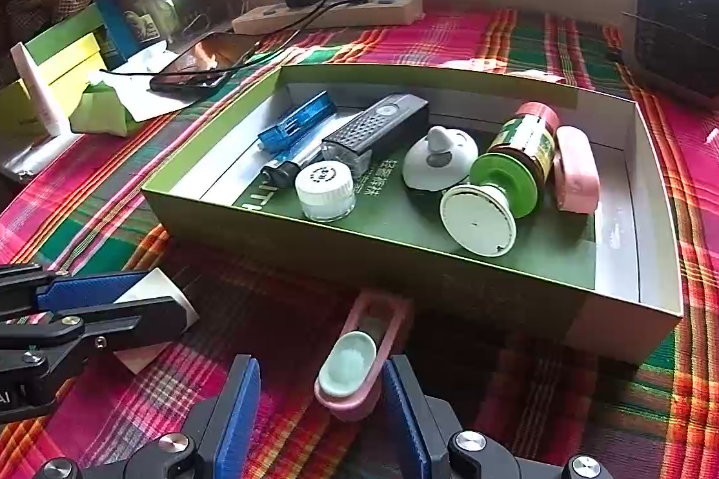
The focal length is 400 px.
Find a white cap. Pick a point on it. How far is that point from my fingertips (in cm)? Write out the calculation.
Where the fingertips would meet: at (320, 376), depth ≈ 12.9 cm
White cap: at (324, 187), depth ≈ 18.2 cm
Forward = object depth - fingertip depth = 18.2 - 12.9 = 5.3 cm
Right of the fingertips ≈ 0.3 cm
Down from the fingertips ≈ -7.3 cm
Total distance = sqrt(forward^2 + right^2 + down^2) = sqrt(5.3^2 + 0.3^2 + (-7.3)^2) = 9.0 cm
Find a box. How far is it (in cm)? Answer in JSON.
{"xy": [539, 295], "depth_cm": 11.3}
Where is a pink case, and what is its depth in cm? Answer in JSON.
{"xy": [576, 170], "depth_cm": 15.0}
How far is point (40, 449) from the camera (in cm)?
14.4
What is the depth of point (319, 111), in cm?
23.8
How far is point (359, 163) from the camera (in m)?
0.196
